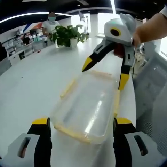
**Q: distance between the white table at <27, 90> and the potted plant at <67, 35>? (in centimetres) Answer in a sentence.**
Taking depth into account, the white table at <27, 90> and the potted plant at <67, 35> are 59.1 centimetres apart.

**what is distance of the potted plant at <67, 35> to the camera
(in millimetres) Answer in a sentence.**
From the viewpoint of this photo, the potted plant at <67, 35> is 577 millimetres away.

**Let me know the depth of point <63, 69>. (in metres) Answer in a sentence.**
The camera is separated from point <63, 69> by 0.381 metres.

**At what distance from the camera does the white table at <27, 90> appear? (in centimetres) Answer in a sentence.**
The white table at <27, 90> is at a depth of 25.9 centimetres.

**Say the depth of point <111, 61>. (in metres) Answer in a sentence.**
The camera sees point <111, 61> at a depth of 0.457 metres.

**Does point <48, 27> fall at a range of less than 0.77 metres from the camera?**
no

